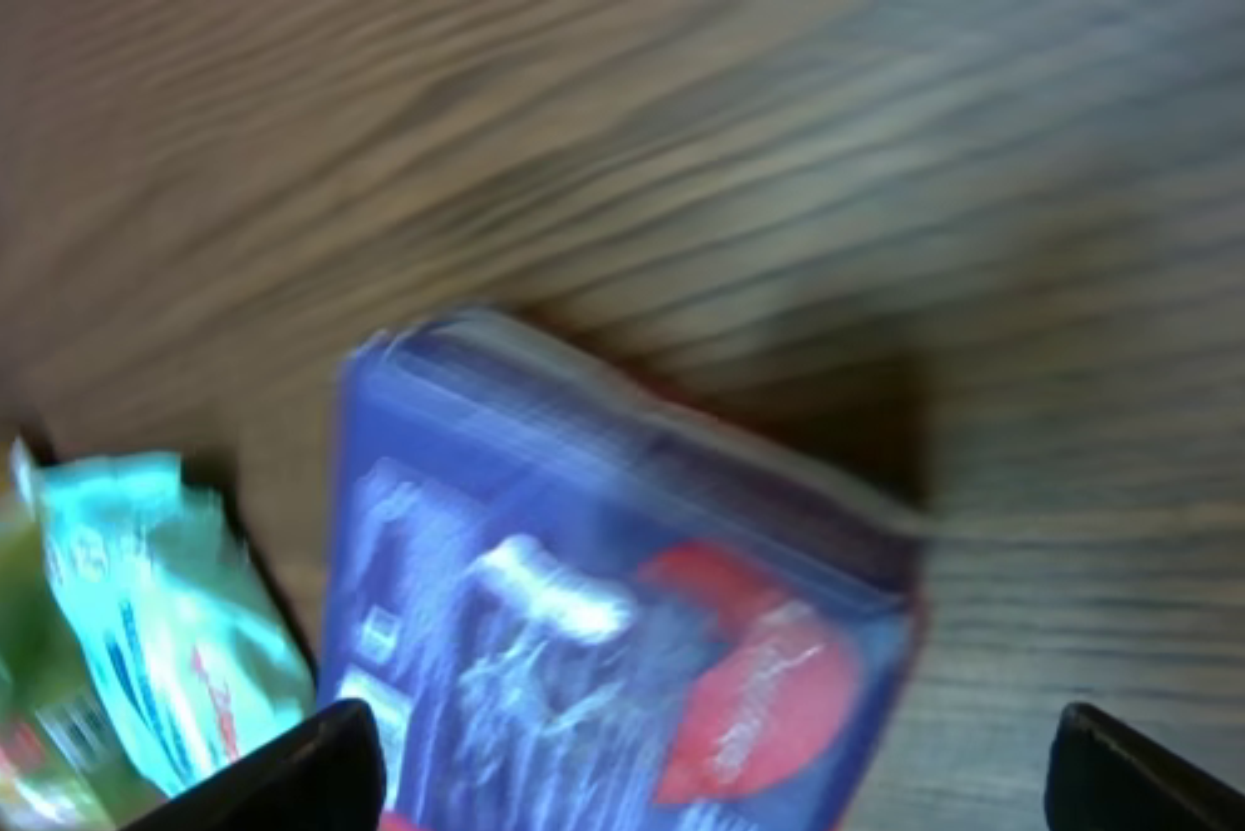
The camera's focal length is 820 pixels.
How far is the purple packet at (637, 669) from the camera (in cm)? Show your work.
Physical span ~ 11.4 cm
Edges: (335, 527), (859, 775)
Span in the image = sqrt((859 - 335)**2 + (775 - 527)**2) = 580 px
Distance from the camera = focal length * physical span / span in the image = 820 * 11.4 / 580 = 16.1 cm
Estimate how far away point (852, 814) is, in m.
0.215
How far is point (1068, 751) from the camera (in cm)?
9.0
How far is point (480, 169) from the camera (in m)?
0.195
